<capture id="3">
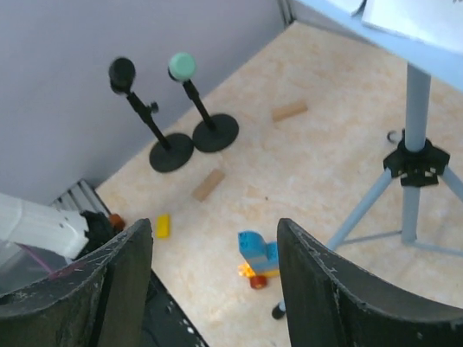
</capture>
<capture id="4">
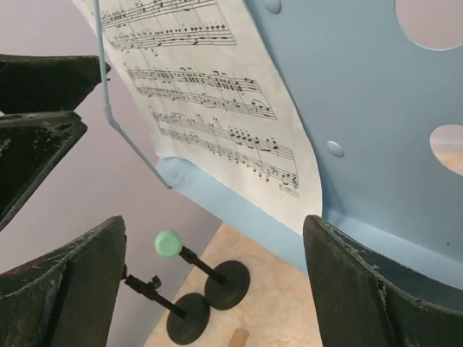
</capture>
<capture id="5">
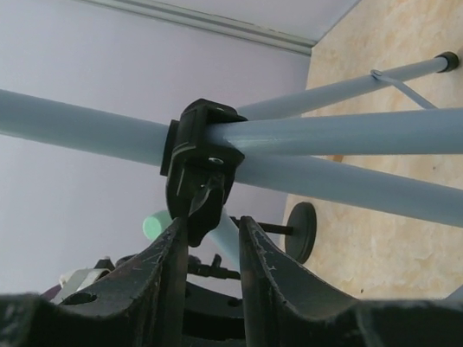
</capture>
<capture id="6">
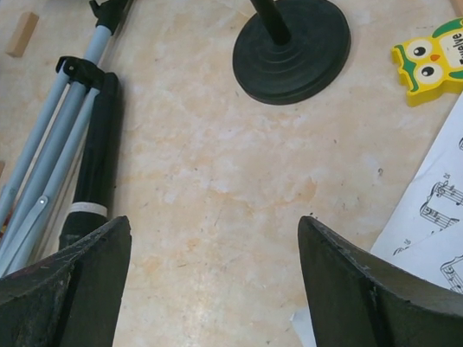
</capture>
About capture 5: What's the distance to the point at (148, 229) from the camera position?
54.3 cm.

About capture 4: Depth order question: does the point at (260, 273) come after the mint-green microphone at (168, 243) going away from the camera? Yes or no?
Yes.

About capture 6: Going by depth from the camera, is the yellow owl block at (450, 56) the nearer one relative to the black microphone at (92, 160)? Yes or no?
Yes.

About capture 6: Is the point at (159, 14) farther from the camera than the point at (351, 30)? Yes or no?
Yes.

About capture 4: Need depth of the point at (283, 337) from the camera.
67.0 cm.

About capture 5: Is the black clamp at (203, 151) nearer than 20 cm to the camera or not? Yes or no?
Yes.

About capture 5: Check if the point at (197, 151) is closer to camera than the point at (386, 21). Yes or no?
Yes.

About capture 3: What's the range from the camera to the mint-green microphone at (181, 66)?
60.2 cm.

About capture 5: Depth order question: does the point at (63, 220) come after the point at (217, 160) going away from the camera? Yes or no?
Yes.

